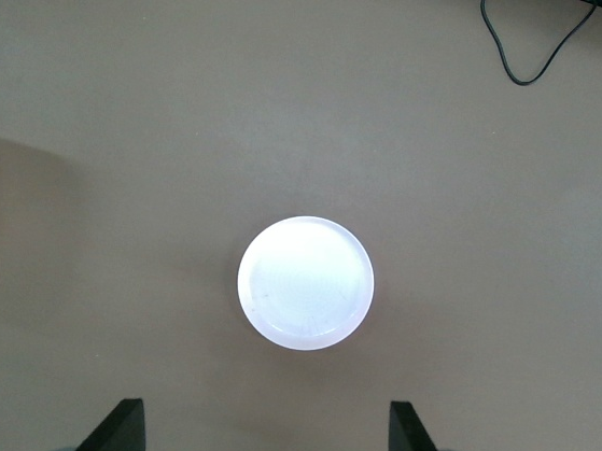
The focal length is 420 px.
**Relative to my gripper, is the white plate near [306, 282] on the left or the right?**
right

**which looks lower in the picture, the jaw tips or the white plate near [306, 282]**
the jaw tips

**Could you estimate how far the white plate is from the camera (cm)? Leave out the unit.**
57.6

